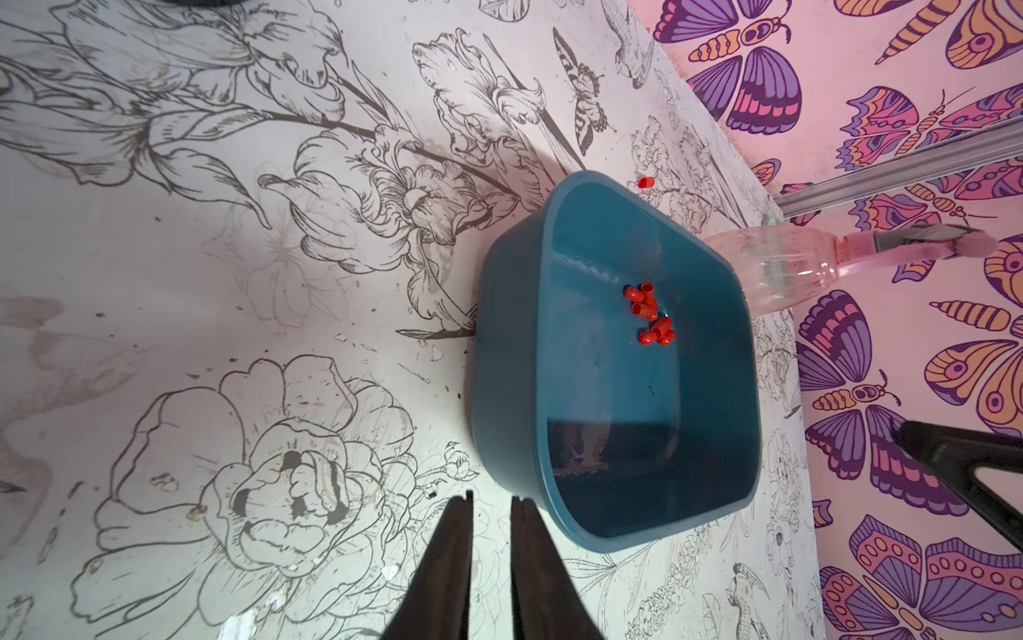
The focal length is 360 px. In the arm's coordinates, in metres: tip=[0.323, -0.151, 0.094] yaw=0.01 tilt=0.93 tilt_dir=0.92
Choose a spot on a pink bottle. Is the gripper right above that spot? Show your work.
Pink bottle: at (790, 261)
Going straight down, the gripper lands at: (373, 469)
Offset right in the image ≈ 0.332 m
Offset up in the image ≈ 0.140 m
Image right, in the arm's axes = (cos(yaw), sin(yaw)) = (cos(0.01), sin(0.01)) = (1.000, 0.010)
Image up, in the arm's axes = (-sin(yaw), cos(yaw)) = (-0.010, 1.000)
Move = offset right · image right + offset up · image up = 0.332 · (1.000, 0.010) + 0.140 · (-0.010, 1.000) = (0.331, 0.143) m
Goal = tip + move = (0.323, -0.151) + (0.331, 0.143) = (0.654, -0.008) m
Length of the move = √(0.331² + 0.143²) = 0.361 m
Lined up (within 0.02 m)? 0.361 ≥ 0.02, so no
